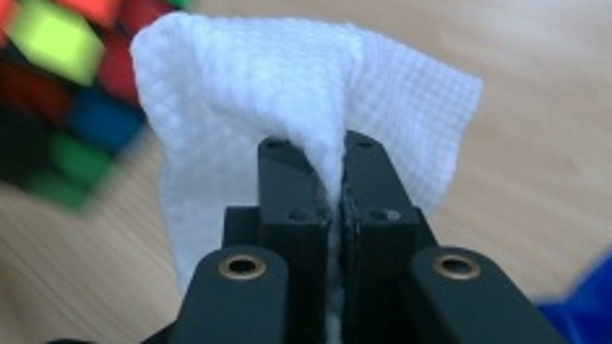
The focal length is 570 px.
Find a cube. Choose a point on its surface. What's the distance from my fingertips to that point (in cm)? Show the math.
Where the fingertips would meet: at (313, 176), depth ≈ 11.2 cm
Cube: at (32, 27), depth ≈ 13.4 cm
Forward = object depth - fingertip depth = 13.4 - 11.2 = 2.2 cm
Right of the fingertips ≈ -6.5 cm
Down from the fingertips ≈ -3.4 cm
Total distance = sqrt(forward^2 + right^2 + down^2) = sqrt(2.2^2 + (-6.5)^2 + (-3.4)^2) = 7.7 cm
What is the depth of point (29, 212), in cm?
28.3
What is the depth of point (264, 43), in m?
0.105
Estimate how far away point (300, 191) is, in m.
0.083
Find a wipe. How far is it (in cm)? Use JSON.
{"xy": [292, 97], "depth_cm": 9.6}
